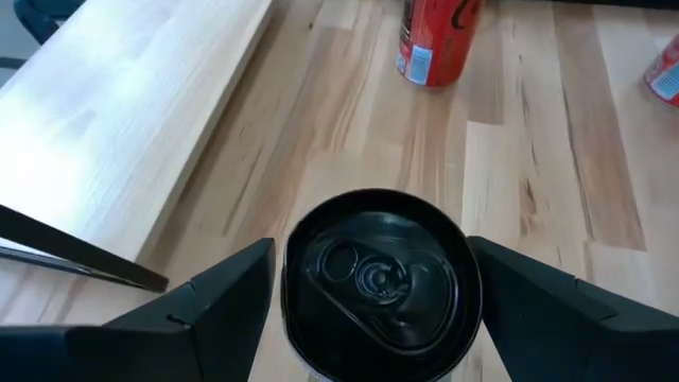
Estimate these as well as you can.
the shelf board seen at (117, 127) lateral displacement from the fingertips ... Left 18.8cm.
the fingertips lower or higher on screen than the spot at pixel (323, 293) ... Higher.
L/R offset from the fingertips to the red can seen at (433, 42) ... Right 6.5cm.
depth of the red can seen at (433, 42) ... 28.3cm.
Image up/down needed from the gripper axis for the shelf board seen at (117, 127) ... Up.
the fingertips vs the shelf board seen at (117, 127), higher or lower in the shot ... Lower.
